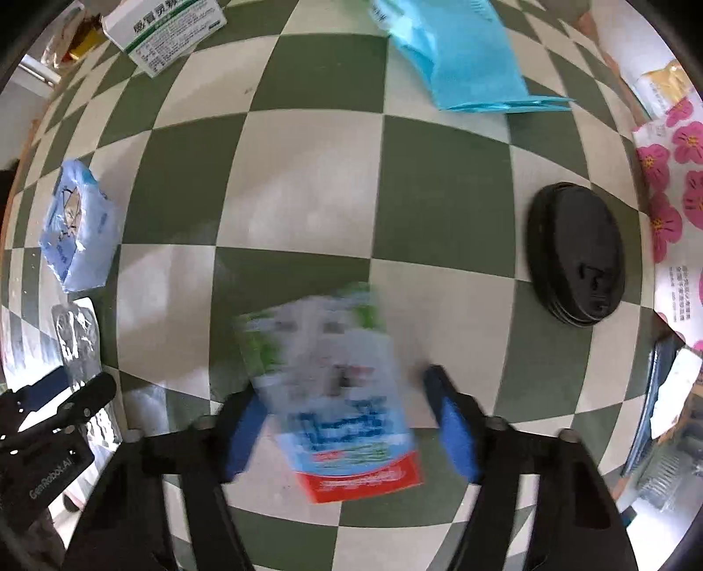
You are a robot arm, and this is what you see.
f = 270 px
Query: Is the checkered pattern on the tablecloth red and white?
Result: No, it's dark green and off-white
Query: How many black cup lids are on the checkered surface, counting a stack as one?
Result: Just one
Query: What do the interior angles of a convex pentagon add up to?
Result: They add up to 540 degrees.
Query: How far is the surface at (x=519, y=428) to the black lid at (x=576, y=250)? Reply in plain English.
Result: I get 9.4 centimetres.
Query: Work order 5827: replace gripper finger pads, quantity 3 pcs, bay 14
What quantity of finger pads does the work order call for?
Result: The work order calls for 3 pcs of gripper finger pads.
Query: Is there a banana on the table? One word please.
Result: No
